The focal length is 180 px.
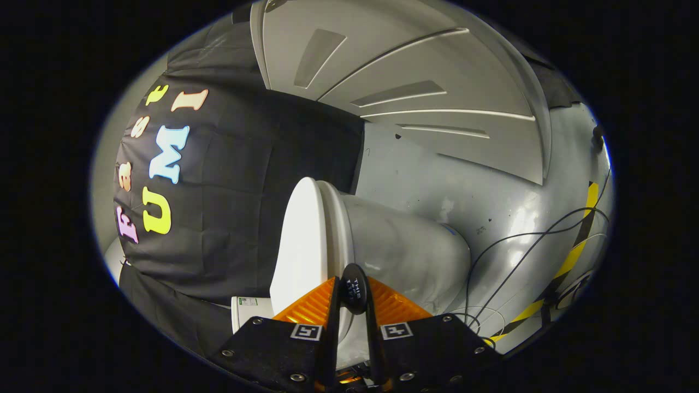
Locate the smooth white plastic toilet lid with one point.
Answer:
(302,240)

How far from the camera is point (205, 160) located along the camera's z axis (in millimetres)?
702

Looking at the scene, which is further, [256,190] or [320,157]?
[320,157]

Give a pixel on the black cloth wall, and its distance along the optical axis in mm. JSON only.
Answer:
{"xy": [262, 180], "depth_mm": 889}

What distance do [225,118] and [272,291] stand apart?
3.374ft

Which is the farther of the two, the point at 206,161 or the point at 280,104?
the point at 280,104

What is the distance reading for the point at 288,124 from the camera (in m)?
0.898

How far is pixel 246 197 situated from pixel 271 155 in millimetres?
301

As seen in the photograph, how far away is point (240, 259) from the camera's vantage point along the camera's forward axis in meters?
0.884

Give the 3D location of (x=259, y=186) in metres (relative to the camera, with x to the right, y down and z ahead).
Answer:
(-0.529, -0.111, 0.886)

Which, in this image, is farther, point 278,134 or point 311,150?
point 311,150

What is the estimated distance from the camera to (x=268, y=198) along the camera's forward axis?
923 mm

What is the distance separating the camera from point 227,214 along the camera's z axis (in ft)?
2.686

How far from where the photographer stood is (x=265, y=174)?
0.890 m

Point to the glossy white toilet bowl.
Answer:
(404, 251)

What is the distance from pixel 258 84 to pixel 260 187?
763 millimetres

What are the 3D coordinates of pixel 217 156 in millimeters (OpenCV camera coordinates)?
(-761, -297, 734)

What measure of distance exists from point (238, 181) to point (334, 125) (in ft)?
2.332

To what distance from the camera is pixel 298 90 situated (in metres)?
0.271

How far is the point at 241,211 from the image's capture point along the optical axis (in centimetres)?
85.7
